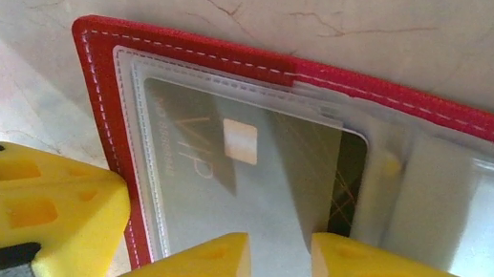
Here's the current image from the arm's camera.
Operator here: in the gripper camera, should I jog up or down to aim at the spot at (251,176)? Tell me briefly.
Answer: Up, in its own frame.
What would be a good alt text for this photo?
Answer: A robot gripper's yellow fingers over an open red holder with a chip card in a clear plastic sleeve.
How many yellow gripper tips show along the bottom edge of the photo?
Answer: Two yellow tips show along the bottom edge.
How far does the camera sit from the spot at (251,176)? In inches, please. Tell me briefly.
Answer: Estimated at 3.7 in.
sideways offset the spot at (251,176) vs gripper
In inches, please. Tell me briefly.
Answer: Close to 0.3 in left.
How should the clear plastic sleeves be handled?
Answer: Gently, without tearing or creasing them.
